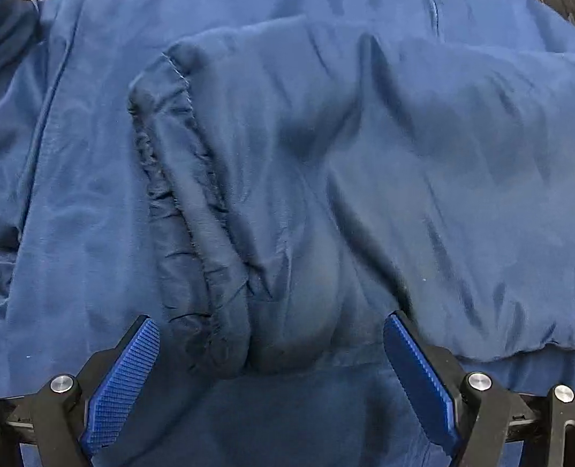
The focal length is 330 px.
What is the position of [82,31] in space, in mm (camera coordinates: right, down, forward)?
(-129, -128, 150)

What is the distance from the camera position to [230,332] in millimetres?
135

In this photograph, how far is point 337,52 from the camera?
139 millimetres

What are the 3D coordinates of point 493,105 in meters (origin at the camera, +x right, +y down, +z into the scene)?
(0.116, -0.070, 0.148)

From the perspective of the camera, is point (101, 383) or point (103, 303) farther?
point (103, 303)

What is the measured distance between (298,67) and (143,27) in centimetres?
11.1

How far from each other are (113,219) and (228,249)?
0.058 m

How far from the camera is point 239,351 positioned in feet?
0.460

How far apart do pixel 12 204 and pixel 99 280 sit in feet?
0.229

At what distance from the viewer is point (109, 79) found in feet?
0.493

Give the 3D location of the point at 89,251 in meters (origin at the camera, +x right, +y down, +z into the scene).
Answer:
(-0.089, 0.009, 0.130)

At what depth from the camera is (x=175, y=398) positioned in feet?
0.489

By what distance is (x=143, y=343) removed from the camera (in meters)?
0.097

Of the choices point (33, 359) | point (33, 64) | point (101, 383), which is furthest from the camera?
point (33, 64)

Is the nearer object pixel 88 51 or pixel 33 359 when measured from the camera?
pixel 33 359

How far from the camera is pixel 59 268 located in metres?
0.124

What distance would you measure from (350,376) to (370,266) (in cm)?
6.6

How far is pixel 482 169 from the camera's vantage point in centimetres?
15.2

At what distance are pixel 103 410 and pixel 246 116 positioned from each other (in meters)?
0.114

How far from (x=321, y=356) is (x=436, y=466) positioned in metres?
0.123

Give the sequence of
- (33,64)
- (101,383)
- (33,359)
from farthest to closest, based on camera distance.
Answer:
(33,64) → (33,359) → (101,383)

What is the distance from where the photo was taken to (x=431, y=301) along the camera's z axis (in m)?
0.142
